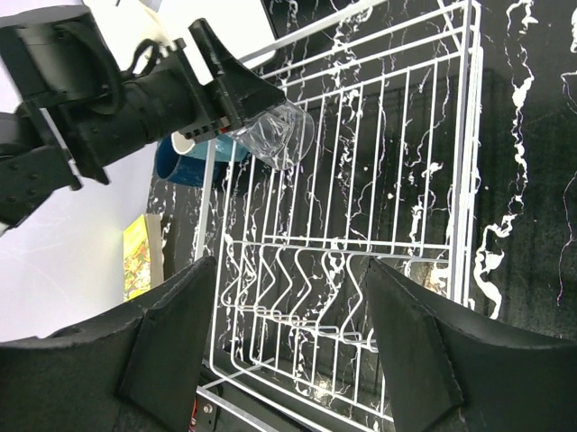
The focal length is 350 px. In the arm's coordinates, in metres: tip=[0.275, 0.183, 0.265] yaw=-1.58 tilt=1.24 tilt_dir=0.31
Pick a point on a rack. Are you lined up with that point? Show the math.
Rack: pixel (383, 188)
Going straight down, the gripper lands at: (473, 285)
Offset right in the picture ≈ -0.082 m
Offset up in the picture ≈ 0.114 m
Picture right, in the arm's axes = (cos(yaw), sin(yaw)) = (cos(-1.58), sin(-1.58)) = (-0.009, -1.000)
Picture up, in the arm's axes = (-sin(yaw), cos(yaw)) = (1.000, -0.009)
Move = offset right · picture right + offset up · picture up = -0.082 · (-0.009, -1.000) + 0.114 · (1.000, -0.009) = (0.115, 0.081) m
Goal = tip + move = (0.275, 0.183) + (0.115, 0.081) = (0.390, 0.264) m
Length of the move = √(0.115² + 0.081²) = 0.141 m
Lined up (within 0.02 m)? 0.141 ≥ 0.02, so no
